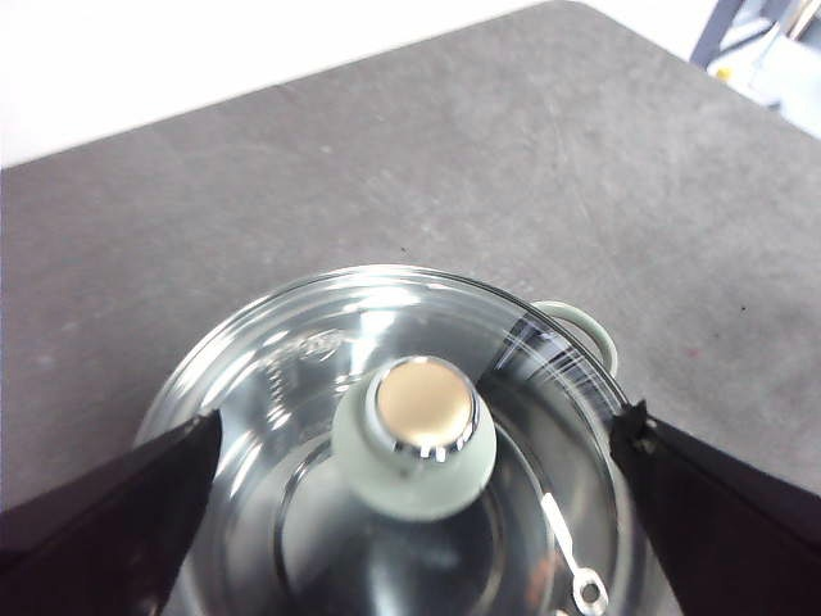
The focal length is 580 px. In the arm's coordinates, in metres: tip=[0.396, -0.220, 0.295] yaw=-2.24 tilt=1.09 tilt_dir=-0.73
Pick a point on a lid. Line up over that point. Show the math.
Lid: pixel (414, 461)
Going straight down, the gripper lands: below the picture
Offset right in the picture: about 0.008 m
Offset up in the picture: about 0.041 m
Picture right, in the arm's axes = (cos(yaw), sin(yaw)) = (cos(-2.24), sin(-2.24)) = (-0.620, -0.784)
Picture up, in the arm's axes = (-sin(yaw), cos(yaw)) = (0.784, -0.620)
Move = offset right * picture right + offset up * picture up = 0.008 * (-0.620, -0.784) + 0.041 * (0.784, -0.620) = (0.027, -0.032) m
New position = tip + move = (0.396, -0.220) + (0.027, -0.032) = (0.423, -0.252) m
Distance to move = sqrt(0.027^2 + (-0.032)^2) = 0.042 m
Lined up to begin with (within 0.02 m)? 0.042 >= 0.02, so no
